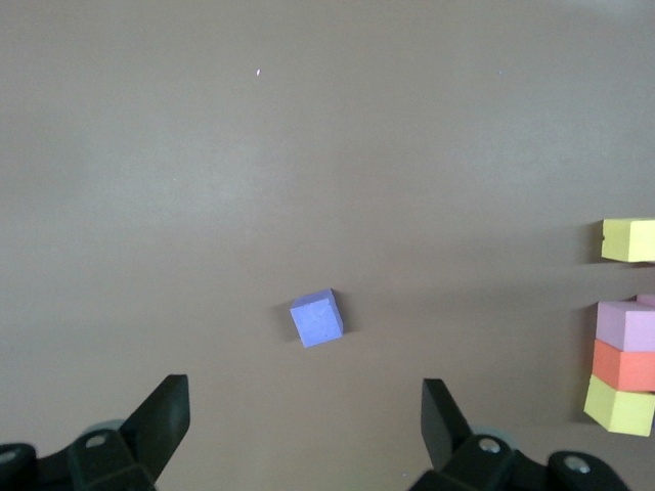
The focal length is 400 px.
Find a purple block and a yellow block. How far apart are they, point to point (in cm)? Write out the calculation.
Purple block: pixel (626, 322), depth ≈ 56.2 cm
Yellow block: pixel (619, 411), depth ≈ 57.7 cm
Offset across the image ≈ 13.3 cm
Depth offset = 57.7 - 56.2 = 1.5 cm
Total distance = √(offset across the image² + depth offset²) = √(13.3² + 1.5²) = 13.4 cm
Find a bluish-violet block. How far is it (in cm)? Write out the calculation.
Pixel: (314, 312)
Opposite edges: (295, 325), (338, 311)
Size in the image = √((338 - 295)² + (325 - 311)²) = 45 px
Physical size ≈ 6.5 cm
Depth = focal length × physical size / size in the image = 400 × 6.5 / 45 = 57.8 cm
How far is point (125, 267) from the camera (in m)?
0.63
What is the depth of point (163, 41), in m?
0.59
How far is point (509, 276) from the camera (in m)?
0.62
